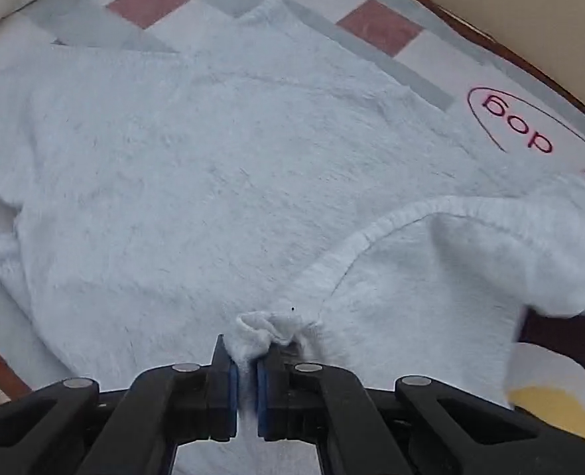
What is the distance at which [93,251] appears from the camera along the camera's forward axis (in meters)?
0.327

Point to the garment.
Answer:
(184, 186)

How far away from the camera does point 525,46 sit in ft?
1.440

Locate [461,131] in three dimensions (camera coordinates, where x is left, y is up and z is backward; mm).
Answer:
(-146, 90, -399)

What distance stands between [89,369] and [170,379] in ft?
0.752

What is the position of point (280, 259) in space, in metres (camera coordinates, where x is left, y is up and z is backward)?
(0.008, -0.015, -0.327)

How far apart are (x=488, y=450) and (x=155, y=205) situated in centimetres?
31.4

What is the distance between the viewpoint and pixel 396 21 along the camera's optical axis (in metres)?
0.458

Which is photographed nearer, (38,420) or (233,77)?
(38,420)

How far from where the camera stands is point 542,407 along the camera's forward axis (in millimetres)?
302

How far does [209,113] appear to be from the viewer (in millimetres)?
387

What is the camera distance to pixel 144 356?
296mm

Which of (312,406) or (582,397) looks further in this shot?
(582,397)

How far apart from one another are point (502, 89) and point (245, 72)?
0.803ft

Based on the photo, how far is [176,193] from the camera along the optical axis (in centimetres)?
35.1

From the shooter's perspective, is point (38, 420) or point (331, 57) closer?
point (38, 420)

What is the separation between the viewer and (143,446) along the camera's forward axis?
0.216 feet

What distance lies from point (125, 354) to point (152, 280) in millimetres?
53
